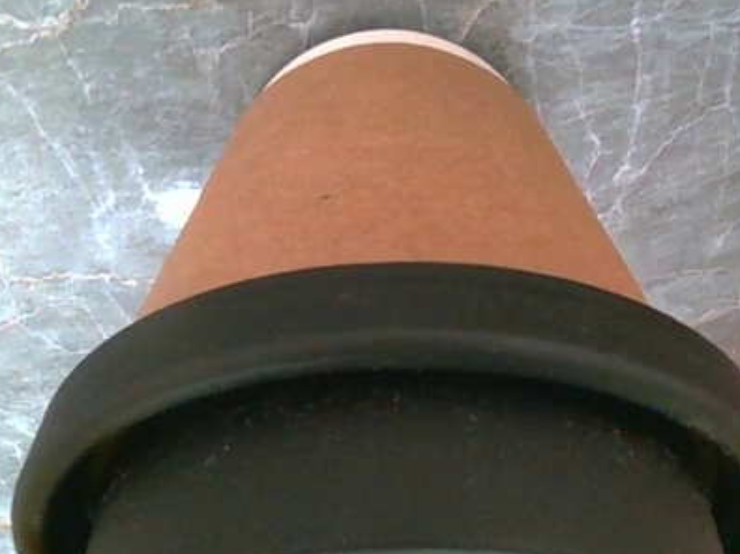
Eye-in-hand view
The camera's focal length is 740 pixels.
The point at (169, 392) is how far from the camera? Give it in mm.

64 millimetres.

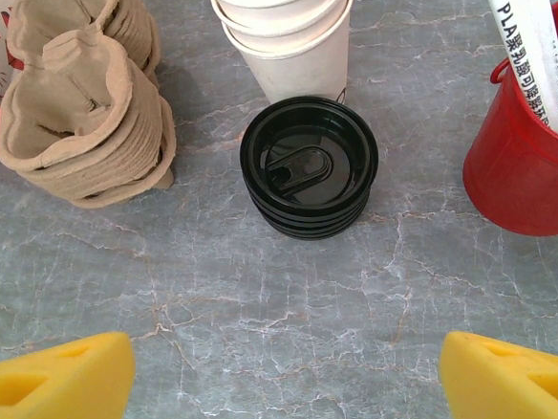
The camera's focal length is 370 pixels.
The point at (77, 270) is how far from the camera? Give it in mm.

337 millimetres.

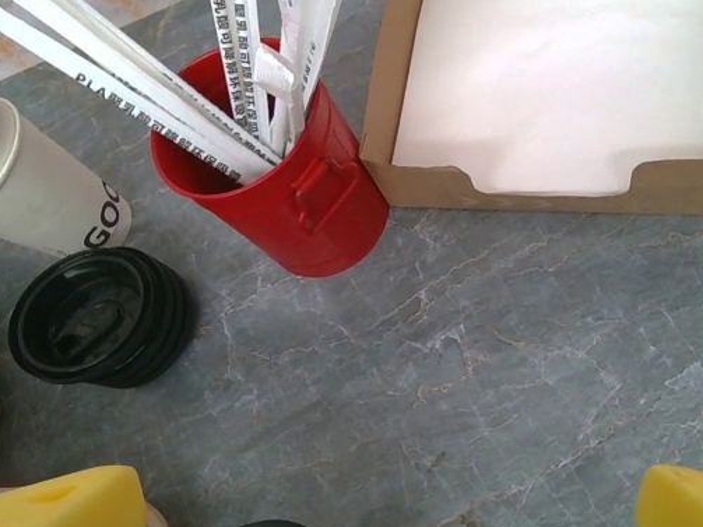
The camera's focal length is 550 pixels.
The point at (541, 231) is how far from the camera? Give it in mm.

315 millimetres.

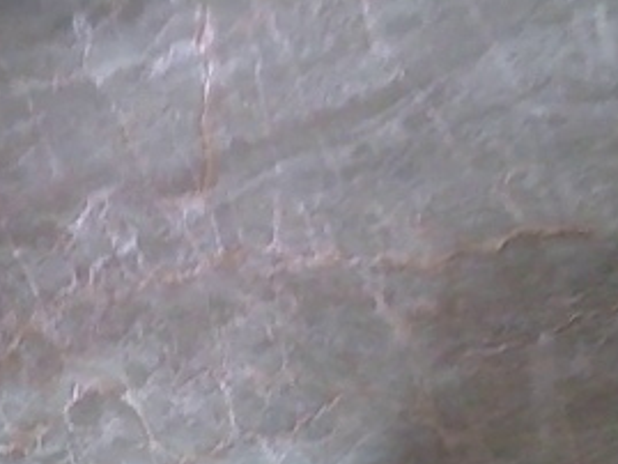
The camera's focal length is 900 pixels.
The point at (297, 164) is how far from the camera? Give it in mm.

193 millimetres.

